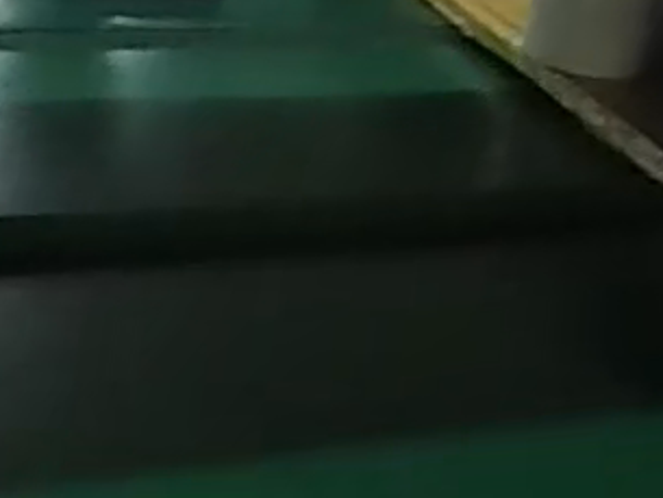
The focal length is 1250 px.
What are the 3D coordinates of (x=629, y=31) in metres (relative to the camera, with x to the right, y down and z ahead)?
(0.205, -0.151, 0.875)

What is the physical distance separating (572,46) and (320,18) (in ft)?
1.600

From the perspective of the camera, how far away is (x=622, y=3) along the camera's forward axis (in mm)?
862

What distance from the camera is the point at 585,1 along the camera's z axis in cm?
87.0

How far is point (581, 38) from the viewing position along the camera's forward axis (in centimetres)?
88.2

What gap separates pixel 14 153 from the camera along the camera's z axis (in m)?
1.359

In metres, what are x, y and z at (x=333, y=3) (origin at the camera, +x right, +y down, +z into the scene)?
(0.002, -0.259, 1.315)

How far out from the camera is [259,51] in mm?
1344

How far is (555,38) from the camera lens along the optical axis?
2.930ft

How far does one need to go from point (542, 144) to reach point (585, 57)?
0.250 ft

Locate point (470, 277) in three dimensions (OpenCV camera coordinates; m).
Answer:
(0.082, 0.017, 0.743)

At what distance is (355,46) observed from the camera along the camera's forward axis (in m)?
1.300

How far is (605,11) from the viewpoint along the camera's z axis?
867 mm

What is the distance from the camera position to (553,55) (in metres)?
0.899
